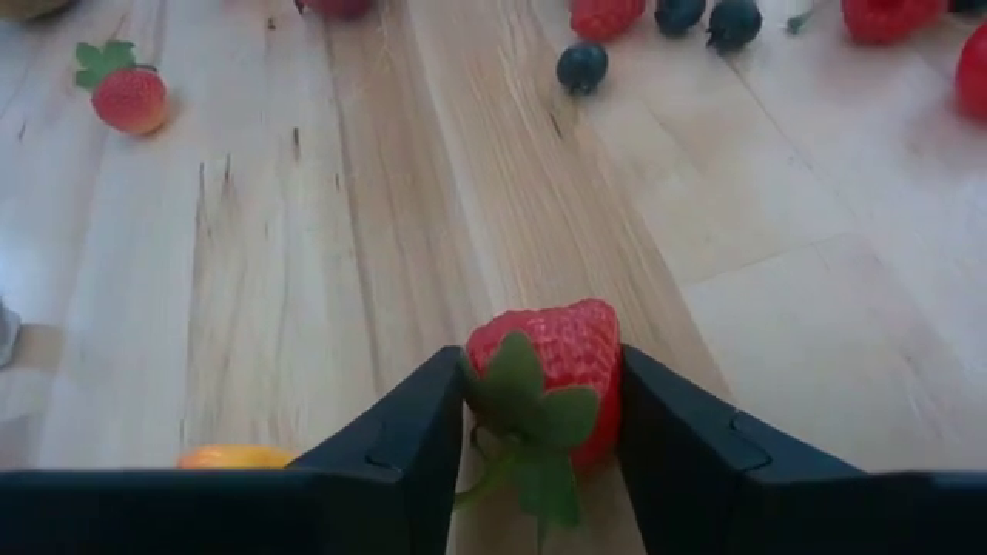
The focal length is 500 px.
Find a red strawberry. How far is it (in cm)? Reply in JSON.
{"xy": [540, 363], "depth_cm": 9.0}
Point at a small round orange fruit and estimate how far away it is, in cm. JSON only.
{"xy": [213, 455], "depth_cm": 10.0}
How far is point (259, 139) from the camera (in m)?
0.177
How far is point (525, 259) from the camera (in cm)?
13.0
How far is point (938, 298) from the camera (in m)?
0.104
